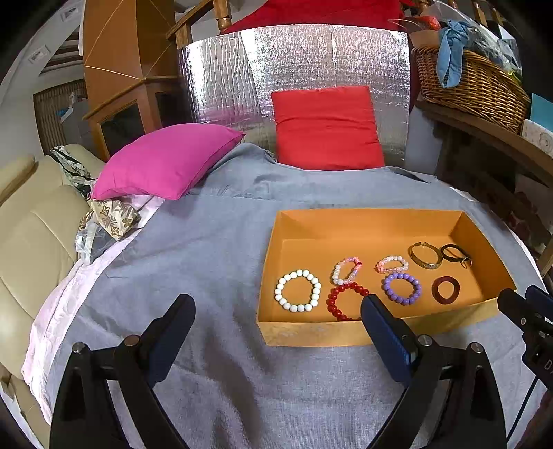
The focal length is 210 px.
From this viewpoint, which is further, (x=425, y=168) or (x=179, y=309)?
(x=425, y=168)

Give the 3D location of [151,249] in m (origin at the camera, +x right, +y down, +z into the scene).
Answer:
(-0.269, 0.028, 0.404)

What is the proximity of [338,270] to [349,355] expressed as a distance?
12.4cm

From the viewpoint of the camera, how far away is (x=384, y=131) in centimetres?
78.6

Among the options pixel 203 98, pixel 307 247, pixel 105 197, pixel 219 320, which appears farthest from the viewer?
pixel 203 98

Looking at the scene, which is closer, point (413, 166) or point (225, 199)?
point (225, 199)

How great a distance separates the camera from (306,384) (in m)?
0.188

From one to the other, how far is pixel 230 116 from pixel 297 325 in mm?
925

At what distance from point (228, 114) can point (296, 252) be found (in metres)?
0.787

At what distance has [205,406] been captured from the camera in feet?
0.562

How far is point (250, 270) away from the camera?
33.5 cm

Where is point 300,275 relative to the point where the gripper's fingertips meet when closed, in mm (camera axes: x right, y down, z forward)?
(35, 21, 168)

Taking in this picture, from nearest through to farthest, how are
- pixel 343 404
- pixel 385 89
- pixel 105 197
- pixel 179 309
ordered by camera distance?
pixel 179 309 < pixel 343 404 < pixel 105 197 < pixel 385 89

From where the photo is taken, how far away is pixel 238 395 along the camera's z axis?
0.184m

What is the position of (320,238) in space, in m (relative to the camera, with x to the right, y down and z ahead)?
(0.078, 0.002, 0.364)

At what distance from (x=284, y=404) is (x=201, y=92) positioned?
106.6 centimetres

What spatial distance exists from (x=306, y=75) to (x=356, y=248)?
772mm

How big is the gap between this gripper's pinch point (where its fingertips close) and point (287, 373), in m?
0.139

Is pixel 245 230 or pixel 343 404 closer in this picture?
pixel 343 404

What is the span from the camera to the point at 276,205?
48.1 cm

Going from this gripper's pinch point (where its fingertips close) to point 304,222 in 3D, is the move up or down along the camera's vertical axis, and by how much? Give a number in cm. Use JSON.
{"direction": "up", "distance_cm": 5.9}

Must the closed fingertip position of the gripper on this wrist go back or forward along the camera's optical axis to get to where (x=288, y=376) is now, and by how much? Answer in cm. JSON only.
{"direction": "forward", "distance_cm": 6.9}

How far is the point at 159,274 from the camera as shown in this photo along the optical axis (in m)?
0.342

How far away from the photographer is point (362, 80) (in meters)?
0.657

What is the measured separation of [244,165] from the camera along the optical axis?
56.1cm

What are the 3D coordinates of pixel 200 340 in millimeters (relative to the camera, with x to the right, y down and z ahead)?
(-99, 136, 242)

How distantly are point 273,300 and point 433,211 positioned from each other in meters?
0.313
